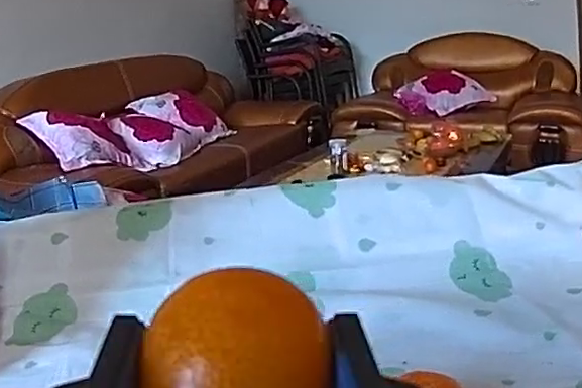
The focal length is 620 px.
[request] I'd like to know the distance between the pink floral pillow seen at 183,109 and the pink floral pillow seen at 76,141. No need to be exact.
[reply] Approximately 84 cm
